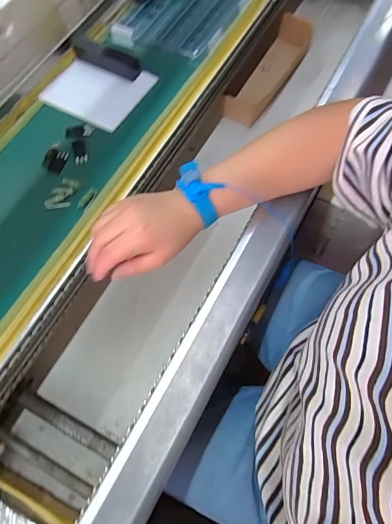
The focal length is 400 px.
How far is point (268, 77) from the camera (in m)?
0.669
